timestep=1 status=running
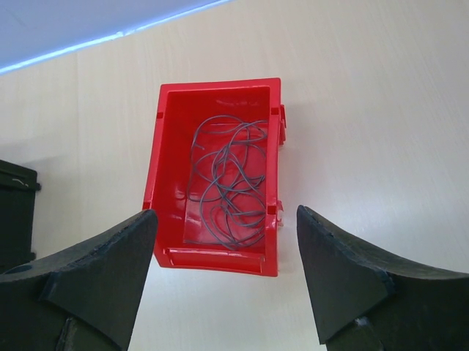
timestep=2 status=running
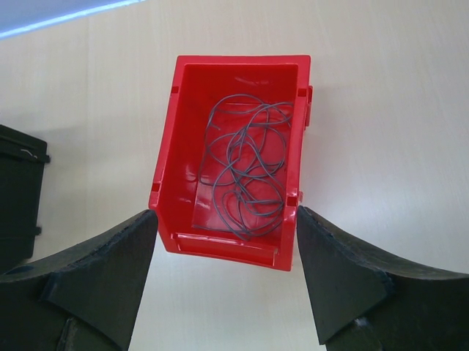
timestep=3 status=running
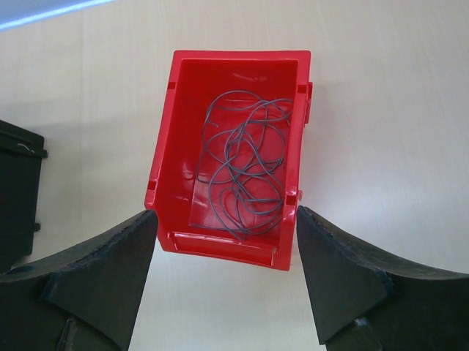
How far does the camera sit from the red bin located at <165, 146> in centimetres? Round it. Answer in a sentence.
That's 24cm.
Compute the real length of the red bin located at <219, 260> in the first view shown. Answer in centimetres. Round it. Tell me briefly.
Estimated 18cm.
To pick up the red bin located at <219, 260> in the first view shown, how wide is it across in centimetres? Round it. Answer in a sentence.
I'd estimate 12cm.
